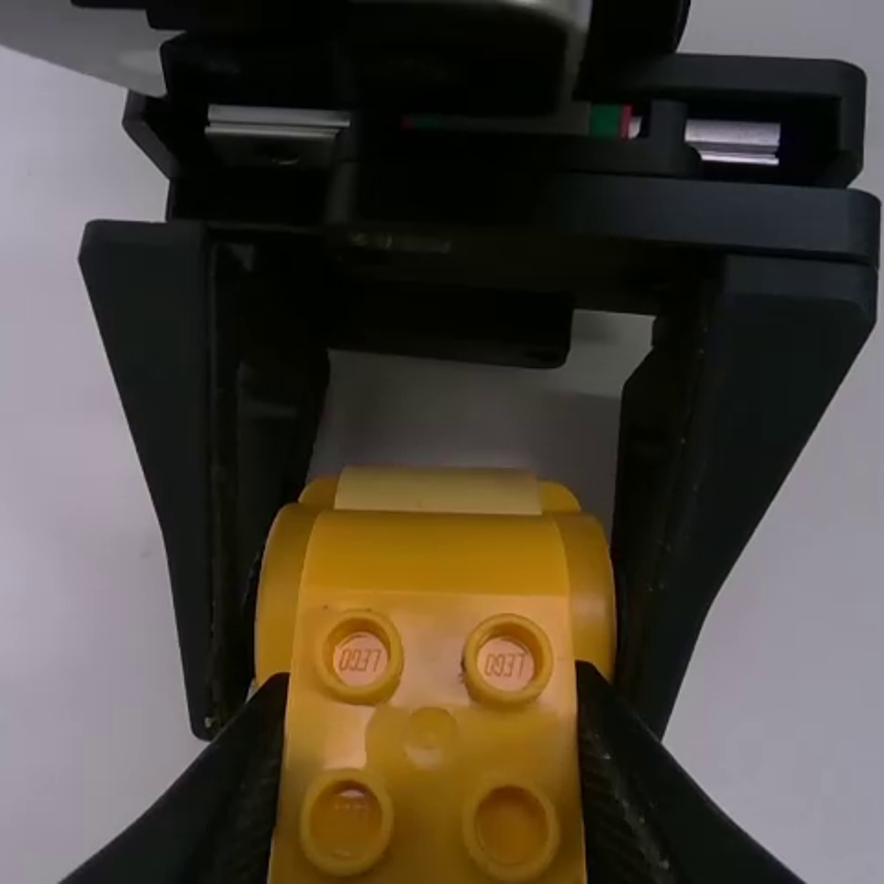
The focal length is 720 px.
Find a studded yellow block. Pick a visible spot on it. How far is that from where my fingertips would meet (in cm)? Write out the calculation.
Where the fingertips would meet: pixel (428, 709), depth: about 9.5 cm
Studded yellow block: pixel (431, 599), depth: about 8.4 cm
Ahead = object depth - fingertip depth = 8.4 - 9.5 = -1.1 cm
Right of the fingertips: about 0.0 cm
Down from the fingertips: about -1.7 cm
Distance = sqrt(ahead^2 + right^2 + down^2) = sqrt((-1.1)^2 + 0.0^2 + (-1.7)^2) = 2.0 cm
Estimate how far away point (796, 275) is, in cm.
8.3
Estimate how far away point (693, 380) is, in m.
0.089
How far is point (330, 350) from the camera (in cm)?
16.1
